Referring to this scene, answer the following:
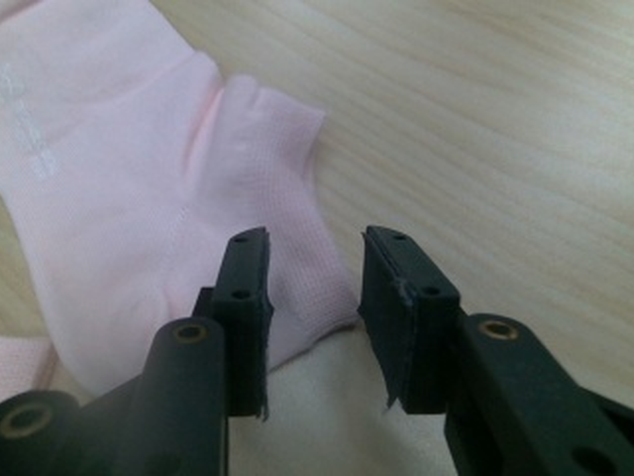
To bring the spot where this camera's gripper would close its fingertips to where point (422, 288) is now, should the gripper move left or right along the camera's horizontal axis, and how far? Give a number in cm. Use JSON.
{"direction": "right", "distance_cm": 1.9}

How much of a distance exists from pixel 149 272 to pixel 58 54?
96mm

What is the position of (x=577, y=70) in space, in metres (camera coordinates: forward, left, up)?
(0.166, -0.095, 0.062)

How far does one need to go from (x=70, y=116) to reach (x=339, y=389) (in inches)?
4.75

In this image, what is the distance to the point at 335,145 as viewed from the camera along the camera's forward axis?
5.52 inches

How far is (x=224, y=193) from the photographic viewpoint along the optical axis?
12.0cm

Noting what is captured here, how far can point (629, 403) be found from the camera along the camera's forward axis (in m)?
0.113

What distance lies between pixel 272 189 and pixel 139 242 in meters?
0.042

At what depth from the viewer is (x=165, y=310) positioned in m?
0.094

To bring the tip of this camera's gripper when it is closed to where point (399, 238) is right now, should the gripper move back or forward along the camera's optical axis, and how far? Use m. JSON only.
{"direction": "back", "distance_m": 0.019}

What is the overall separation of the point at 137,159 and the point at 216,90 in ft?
0.123

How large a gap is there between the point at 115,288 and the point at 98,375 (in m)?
0.023

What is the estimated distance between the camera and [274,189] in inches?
4.38

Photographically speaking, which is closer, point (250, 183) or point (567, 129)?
point (250, 183)

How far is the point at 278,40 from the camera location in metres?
0.160

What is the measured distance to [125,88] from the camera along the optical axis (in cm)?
14.3

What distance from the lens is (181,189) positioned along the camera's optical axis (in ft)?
0.418

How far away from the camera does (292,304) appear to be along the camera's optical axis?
3.81 inches

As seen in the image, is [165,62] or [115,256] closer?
[115,256]

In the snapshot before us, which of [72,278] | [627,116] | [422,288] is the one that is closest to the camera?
[422,288]

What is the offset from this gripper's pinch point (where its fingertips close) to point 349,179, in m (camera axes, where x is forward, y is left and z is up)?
(0.022, -0.011, 0.025)

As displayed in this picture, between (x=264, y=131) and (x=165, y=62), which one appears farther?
(x=165, y=62)

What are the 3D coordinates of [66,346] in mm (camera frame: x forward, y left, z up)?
(104, 64, -27)

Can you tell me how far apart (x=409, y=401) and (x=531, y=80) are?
135 millimetres

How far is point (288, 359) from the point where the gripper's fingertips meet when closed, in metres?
0.025

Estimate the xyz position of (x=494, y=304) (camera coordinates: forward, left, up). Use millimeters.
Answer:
(121, -47, -18)

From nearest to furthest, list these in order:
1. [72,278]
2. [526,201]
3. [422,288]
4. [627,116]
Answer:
[422,288]
[72,278]
[526,201]
[627,116]
